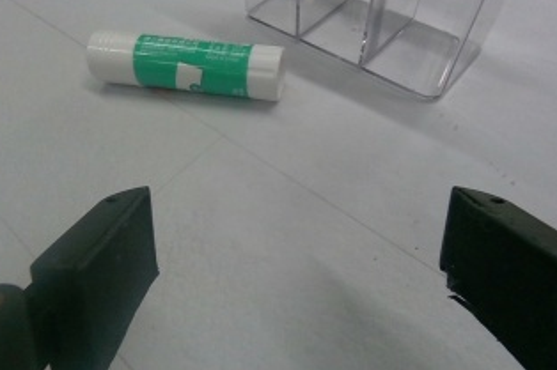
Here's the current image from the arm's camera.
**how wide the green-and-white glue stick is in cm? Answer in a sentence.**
The estimated width of the green-and-white glue stick is 2.3 cm.

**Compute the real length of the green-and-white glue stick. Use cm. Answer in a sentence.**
The real-world length of the green-and-white glue stick comes to approximately 9.7 cm.

